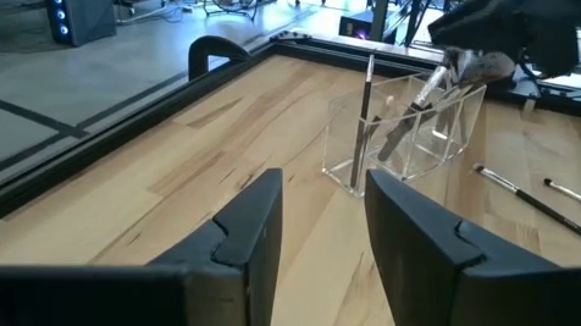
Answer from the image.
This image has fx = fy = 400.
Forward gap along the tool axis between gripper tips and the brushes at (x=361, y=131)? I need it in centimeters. Close to 23.0 centimeters.
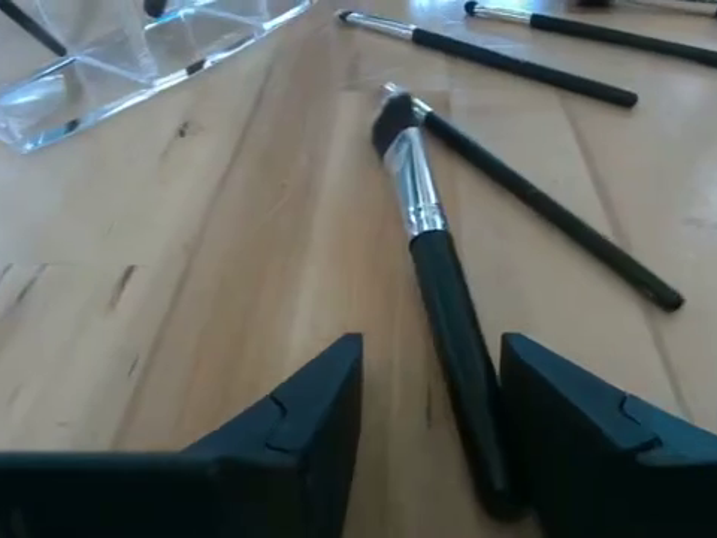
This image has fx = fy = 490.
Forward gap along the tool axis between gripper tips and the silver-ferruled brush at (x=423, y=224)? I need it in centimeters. Close to 2.9 centimeters.
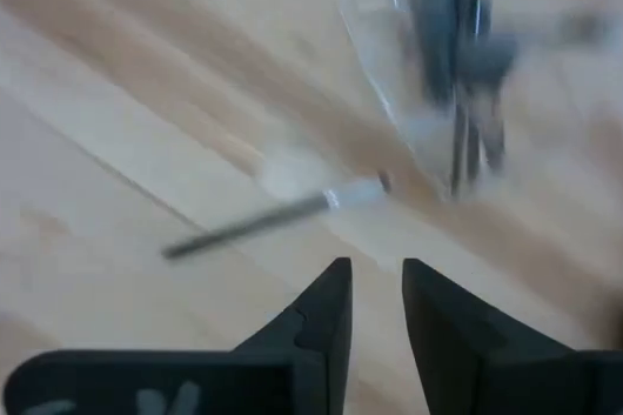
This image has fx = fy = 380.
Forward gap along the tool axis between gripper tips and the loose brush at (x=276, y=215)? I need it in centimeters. Close to 12.6 centimeters.
